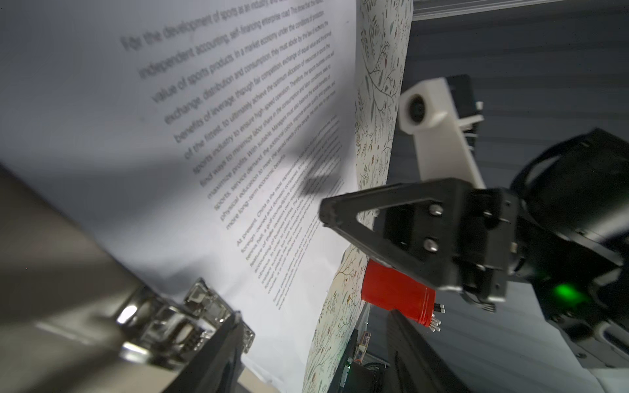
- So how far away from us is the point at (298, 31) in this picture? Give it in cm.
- approx. 13.3 cm
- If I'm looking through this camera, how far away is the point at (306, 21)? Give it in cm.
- approx. 13.9 cm
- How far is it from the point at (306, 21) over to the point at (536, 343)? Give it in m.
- approx. 0.858 m
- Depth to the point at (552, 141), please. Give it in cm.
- approx. 48.9 cm
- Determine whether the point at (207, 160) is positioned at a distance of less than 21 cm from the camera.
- yes
